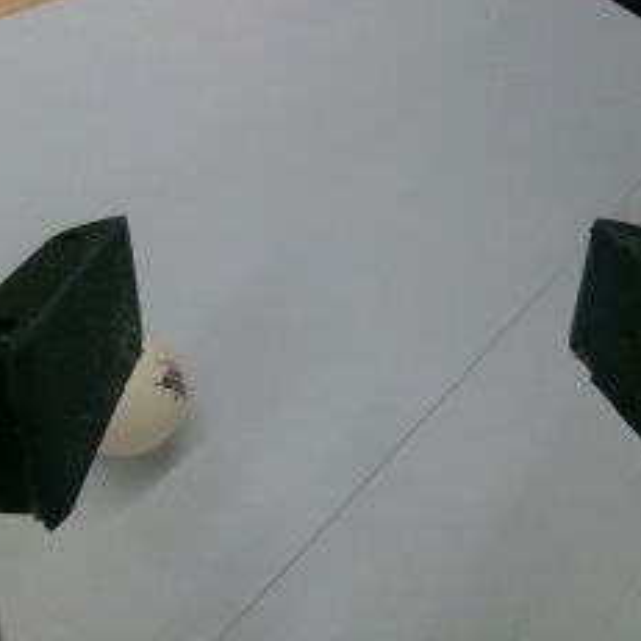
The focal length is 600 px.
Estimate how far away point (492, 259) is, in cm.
29.0
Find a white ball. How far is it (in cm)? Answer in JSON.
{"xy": [154, 400], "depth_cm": 18.5}
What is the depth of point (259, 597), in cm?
19.0
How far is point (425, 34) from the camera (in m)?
0.389
